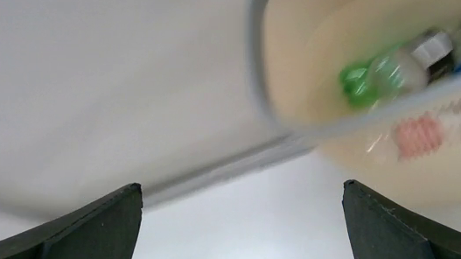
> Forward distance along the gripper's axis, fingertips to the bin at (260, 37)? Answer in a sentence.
I'd say 0.223 m.
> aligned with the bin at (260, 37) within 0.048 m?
No.
